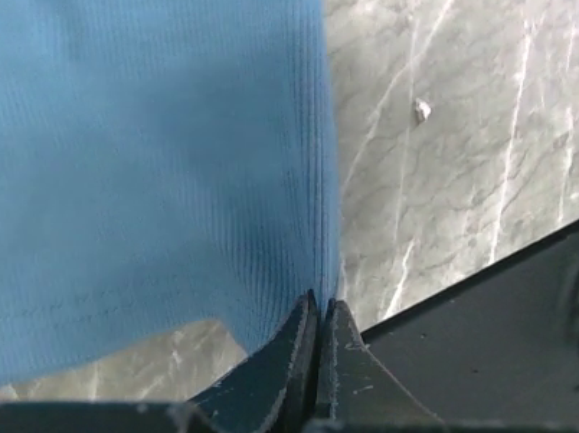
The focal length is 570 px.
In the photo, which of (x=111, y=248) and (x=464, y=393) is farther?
(x=464, y=393)

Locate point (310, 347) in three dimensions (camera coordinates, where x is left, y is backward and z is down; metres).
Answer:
(-0.004, -0.106, 0.025)

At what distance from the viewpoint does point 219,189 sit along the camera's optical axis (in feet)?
0.56

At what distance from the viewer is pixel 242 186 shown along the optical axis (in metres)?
0.17

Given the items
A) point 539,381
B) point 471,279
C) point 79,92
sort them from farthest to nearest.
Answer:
point 539,381 → point 471,279 → point 79,92

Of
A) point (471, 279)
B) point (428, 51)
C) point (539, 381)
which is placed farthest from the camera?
point (539, 381)

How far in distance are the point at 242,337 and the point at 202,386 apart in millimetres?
26

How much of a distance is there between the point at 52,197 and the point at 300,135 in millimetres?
70

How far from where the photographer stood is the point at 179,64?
0.16m

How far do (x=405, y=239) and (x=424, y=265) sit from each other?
15 millimetres

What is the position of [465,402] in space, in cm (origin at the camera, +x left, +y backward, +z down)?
(-7.8, -24.0, 8.3)

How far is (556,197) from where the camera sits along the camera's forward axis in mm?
240

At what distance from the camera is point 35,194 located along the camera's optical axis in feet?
0.51

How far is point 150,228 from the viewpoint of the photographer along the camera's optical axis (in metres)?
0.17

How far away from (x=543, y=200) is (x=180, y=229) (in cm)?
15.8

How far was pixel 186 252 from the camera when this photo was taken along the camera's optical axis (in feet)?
0.56

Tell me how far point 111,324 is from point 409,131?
0.391 feet

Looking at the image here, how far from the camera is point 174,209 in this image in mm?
168

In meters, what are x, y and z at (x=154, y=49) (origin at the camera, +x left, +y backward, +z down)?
(0.036, -0.159, -0.045)

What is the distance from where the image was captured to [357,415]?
0.07m

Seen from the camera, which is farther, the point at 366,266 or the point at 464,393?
the point at 464,393

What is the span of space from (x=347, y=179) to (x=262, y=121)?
0.140ft

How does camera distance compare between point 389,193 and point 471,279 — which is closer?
point 389,193
